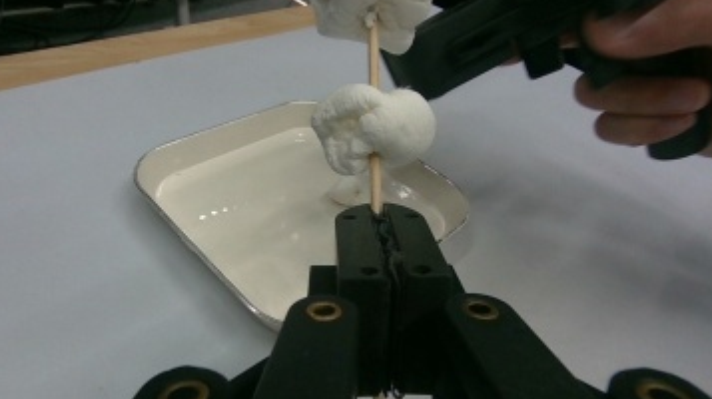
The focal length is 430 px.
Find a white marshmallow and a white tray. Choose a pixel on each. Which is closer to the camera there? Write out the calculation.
White marshmallow: pixel (367, 122), depth ≈ 8.8 cm
White tray: pixel (236, 182), depth ≈ 26.4 cm
Depths: 8.8 < 26.4
Answer: white marshmallow
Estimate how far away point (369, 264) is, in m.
0.081
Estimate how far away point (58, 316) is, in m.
0.188
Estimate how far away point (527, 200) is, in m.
0.297
